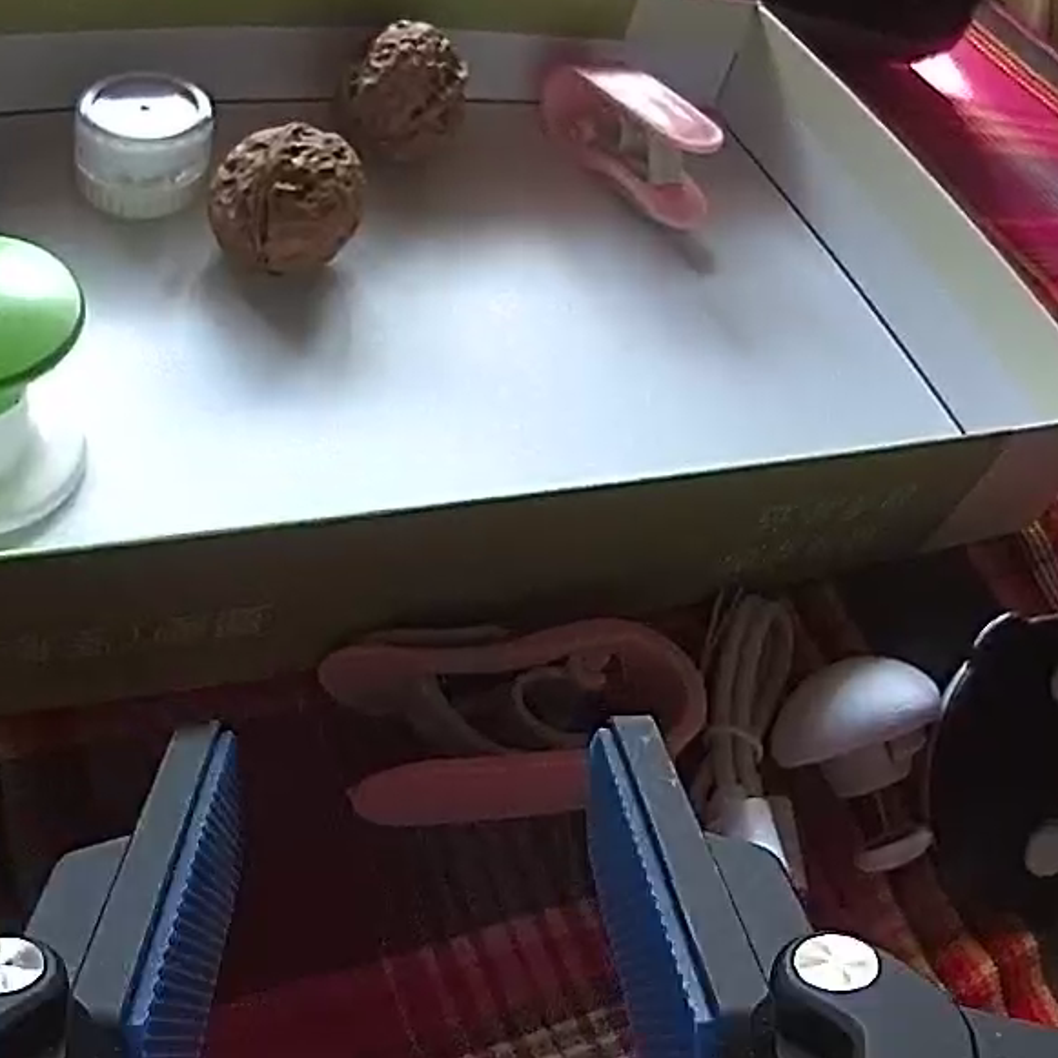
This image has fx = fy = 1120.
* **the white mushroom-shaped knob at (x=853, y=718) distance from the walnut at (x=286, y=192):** 125 millimetres
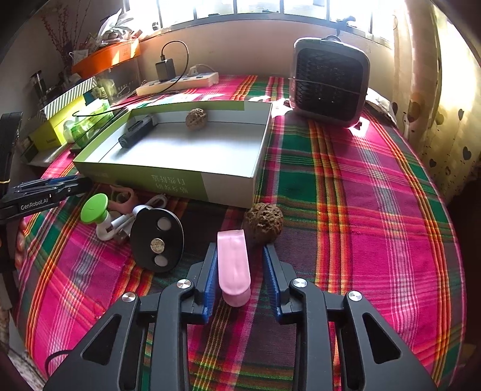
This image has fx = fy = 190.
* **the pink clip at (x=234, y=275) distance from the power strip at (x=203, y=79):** 453 millimetres
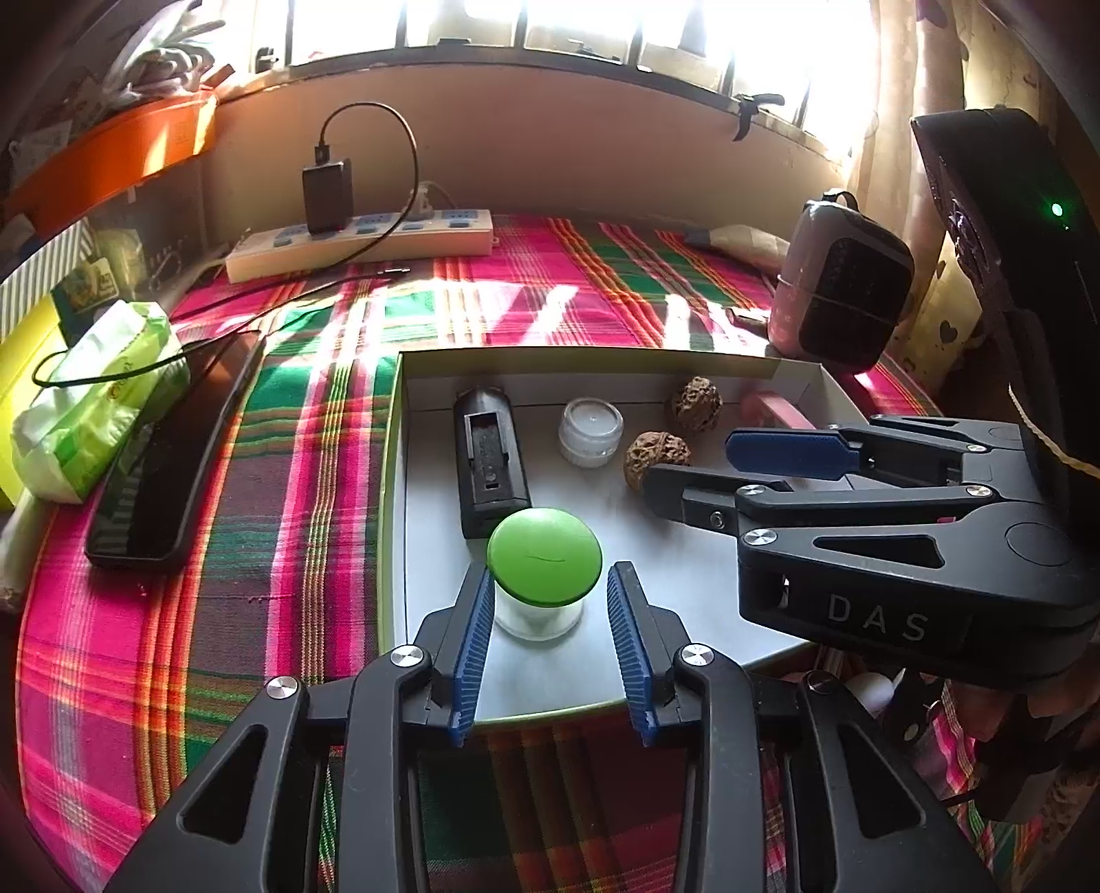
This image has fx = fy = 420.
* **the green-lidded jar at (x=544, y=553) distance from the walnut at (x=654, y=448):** 72 millimetres
